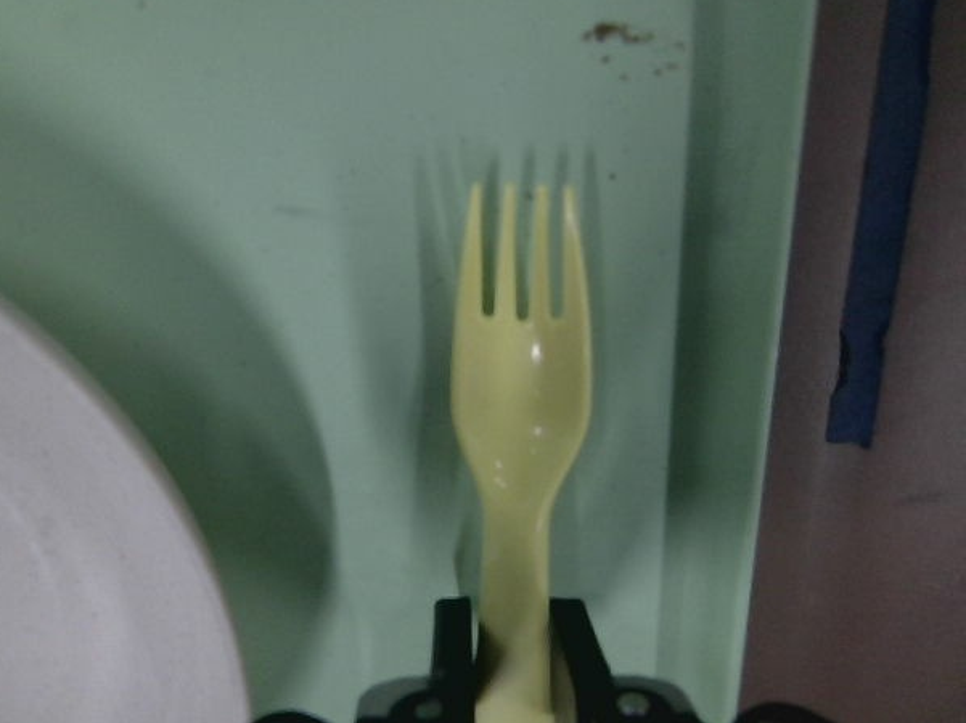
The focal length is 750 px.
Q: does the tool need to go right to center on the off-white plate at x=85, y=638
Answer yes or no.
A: No.
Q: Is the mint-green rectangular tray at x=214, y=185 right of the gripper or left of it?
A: left
